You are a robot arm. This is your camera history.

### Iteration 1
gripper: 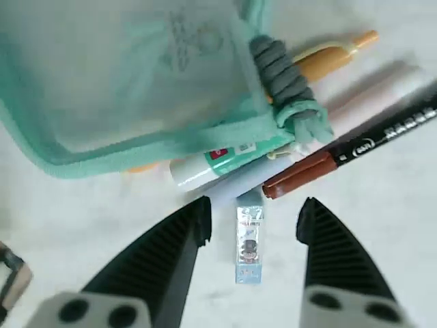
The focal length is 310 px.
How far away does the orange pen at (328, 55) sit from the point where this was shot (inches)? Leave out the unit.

5.9

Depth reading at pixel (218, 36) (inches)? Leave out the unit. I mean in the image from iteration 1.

5.9

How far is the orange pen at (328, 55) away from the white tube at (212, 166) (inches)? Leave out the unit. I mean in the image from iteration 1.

3.2


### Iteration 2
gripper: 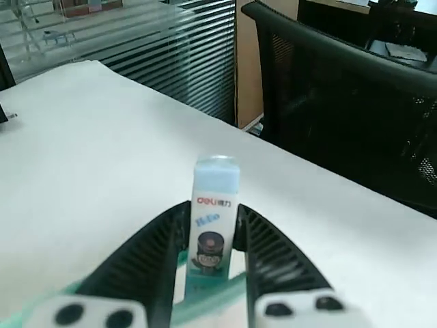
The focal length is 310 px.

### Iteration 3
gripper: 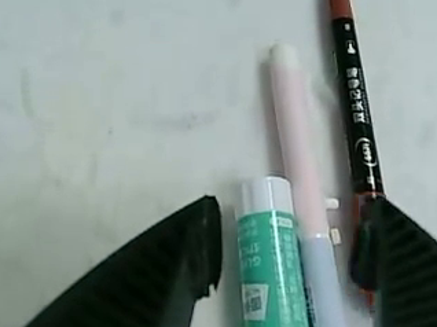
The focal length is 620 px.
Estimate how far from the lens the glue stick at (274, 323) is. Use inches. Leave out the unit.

8.4

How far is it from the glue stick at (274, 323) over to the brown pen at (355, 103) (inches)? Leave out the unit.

4.2

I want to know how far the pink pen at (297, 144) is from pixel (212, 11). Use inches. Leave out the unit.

3.2

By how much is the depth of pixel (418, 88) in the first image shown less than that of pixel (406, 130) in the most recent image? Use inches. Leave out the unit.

4.6


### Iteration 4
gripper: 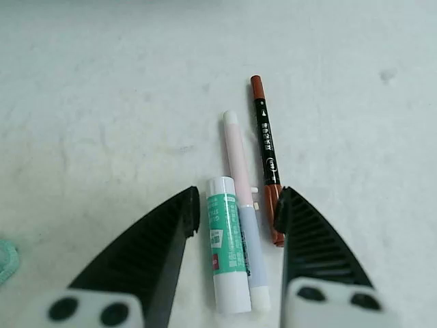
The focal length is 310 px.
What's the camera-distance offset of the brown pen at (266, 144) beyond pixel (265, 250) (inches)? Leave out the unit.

1.6

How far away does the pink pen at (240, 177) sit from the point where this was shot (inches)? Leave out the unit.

9.9

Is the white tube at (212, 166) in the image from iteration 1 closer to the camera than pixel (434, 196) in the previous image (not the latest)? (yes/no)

Yes

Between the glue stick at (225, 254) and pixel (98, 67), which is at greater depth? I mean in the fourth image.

pixel (98, 67)


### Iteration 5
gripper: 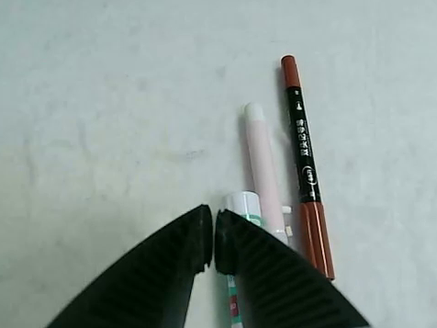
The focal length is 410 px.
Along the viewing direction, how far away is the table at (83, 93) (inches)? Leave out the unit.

10.8

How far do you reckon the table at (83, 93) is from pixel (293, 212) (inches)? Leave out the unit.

6.1


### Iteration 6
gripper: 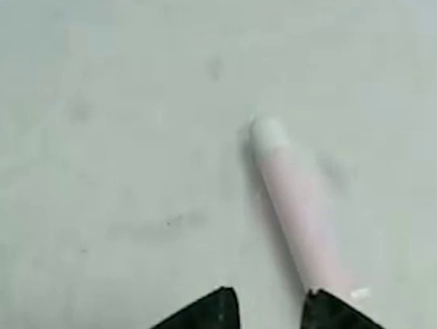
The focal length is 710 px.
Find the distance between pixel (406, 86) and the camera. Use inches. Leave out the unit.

12.6

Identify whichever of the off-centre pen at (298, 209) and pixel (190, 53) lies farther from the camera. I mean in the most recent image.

pixel (190, 53)

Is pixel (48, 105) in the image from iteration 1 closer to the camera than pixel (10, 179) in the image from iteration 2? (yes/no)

Yes

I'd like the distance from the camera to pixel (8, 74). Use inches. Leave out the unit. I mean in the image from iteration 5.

10.9

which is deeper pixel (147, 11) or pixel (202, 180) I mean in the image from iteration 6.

pixel (147, 11)

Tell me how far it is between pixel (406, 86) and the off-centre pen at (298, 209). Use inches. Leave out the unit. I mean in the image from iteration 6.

3.3

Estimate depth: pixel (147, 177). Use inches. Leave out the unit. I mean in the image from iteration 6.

12.1

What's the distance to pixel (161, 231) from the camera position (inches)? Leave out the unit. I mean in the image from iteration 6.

11.5

